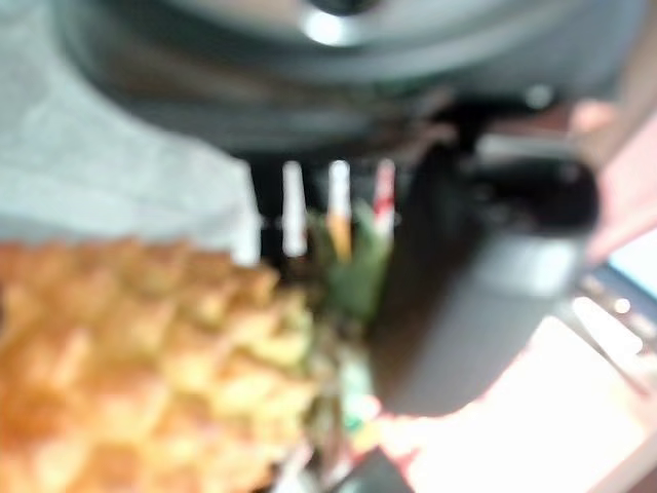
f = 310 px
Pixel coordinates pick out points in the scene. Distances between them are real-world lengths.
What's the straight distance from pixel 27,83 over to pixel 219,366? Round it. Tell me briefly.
The distance of pixel 27,83 from pixel 219,366 is about 52 cm.
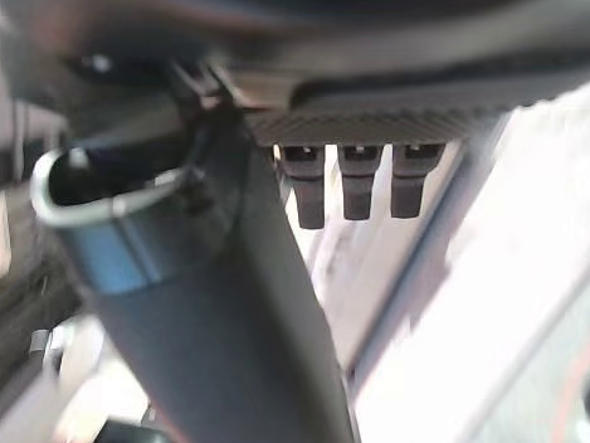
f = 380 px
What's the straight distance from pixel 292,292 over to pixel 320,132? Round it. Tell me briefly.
The distance of pixel 292,292 from pixel 320,132 is about 3 cm.
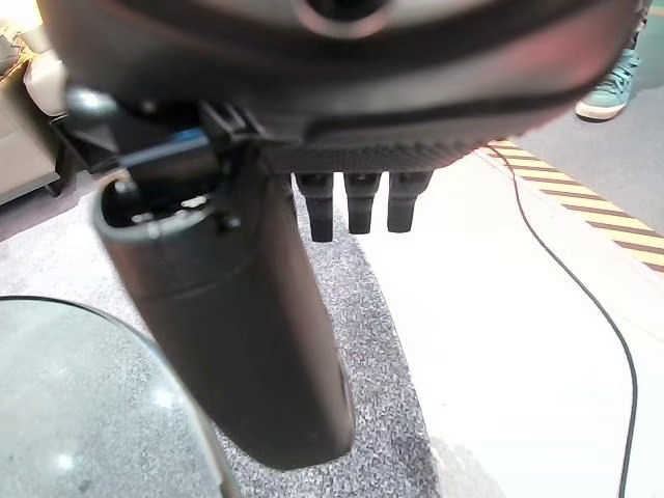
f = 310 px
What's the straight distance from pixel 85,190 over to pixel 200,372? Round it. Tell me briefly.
The distance of pixel 85,190 from pixel 200,372 is about 135 cm.
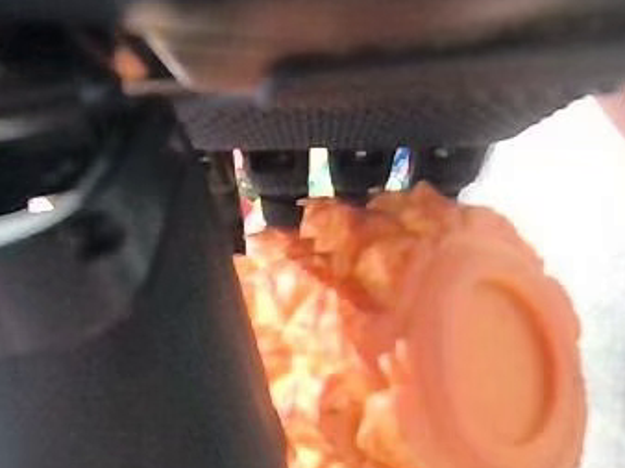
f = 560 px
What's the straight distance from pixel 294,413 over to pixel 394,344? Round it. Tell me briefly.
The distance of pixel 294,413 from pixel 394,344 is about 2 cm.
